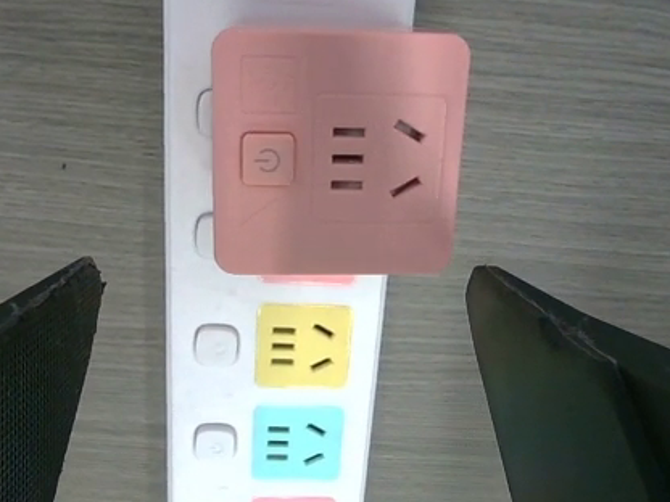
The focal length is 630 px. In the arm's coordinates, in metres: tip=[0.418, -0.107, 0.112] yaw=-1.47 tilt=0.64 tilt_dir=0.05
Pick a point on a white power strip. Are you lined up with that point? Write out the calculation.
White power strip: at (264, 457)
Going straight down, the gripper lands at: (289, 269)
Gap right in the image ≈ -0.008 m
Gap up in the image ≈ -0.100 m
Image right, in the arm's axes = (cos(yaw), sin(yaw)) = (cos(-1.47), sin(-1.47)) = (0.101, -0.995)
Image up, in the arm's axes = (-sin(yaw), cos(yaw)) = (0.995, 0.101)
Move = gap right · image right + gap up · image up = -0.008 · (0.101, -0.995) + (-0.100) · (0.995, 0.101) = (-0.100, -0.002) m
Goal = tip + move = (0.418, -0.107) + (-0.100, -0.002) = (0.318, -0.109) m
Length of the move = √((-0.100)² + (-0.002)²) = 0.100 m
Lined up (within 0.02 m)? 0.100 ≥ 0.02, so no
